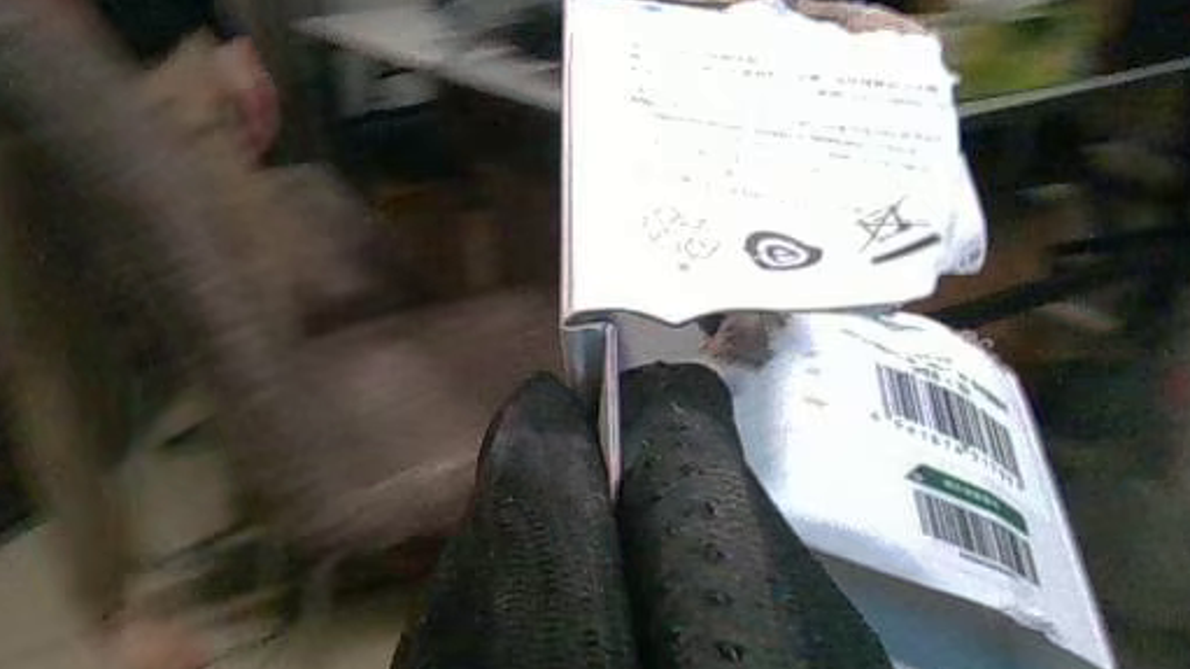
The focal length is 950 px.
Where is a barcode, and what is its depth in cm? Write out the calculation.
Pixel: (990, 541)
Edge pixels: (918, 509), (1033, 560)
Size in the image = √((1033 − 918)² + (560 − 509)²) = 126 px
Real size ≈ 1.7 cm
Distance = focal length × real size ÷ size in the image = 950 × 1.7 ÷ 126 = 12.8 cm
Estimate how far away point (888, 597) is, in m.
0.123
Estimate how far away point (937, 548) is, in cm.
12.1
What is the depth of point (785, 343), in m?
0.133
